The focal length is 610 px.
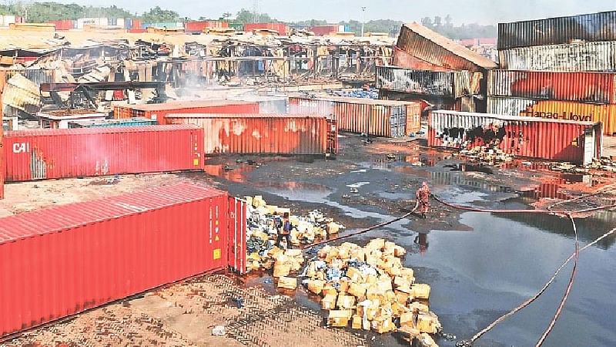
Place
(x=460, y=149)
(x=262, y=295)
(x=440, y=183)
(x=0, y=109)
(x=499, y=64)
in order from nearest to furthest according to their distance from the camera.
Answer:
(x=262, y=295)
(x=0, y=109)
(x=440, y=183)
(x=460, y=149)
(x=499, y=64)

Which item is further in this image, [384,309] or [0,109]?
[0,109]

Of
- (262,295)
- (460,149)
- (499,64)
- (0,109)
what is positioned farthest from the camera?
(499,64)

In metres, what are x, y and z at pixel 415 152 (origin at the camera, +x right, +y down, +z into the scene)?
(8.67, -1.71, 49.31)

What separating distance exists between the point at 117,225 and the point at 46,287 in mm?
2584

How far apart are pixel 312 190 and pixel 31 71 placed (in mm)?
41117

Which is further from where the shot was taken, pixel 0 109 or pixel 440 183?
pixel 440 183

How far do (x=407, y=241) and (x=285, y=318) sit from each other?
9.67 m

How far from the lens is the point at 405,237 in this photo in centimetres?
2712

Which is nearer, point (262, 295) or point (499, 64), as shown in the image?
point (262, 295)

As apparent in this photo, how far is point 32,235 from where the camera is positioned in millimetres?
16031

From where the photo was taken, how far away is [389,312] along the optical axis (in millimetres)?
17875

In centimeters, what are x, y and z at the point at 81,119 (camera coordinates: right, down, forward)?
(-1660, -392, 4472)

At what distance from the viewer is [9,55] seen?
67.2m

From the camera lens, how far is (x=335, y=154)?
151ft

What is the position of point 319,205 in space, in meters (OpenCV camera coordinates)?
(0.63, 1.68, 32.12)

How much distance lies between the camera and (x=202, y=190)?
21734 mm

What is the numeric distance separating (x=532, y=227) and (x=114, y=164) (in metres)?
23.8

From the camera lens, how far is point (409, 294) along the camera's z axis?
19953mm

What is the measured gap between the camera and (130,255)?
730 inches

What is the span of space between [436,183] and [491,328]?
812 inches

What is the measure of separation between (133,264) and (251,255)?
16.7 ft

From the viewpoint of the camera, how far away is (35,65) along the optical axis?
66562mm
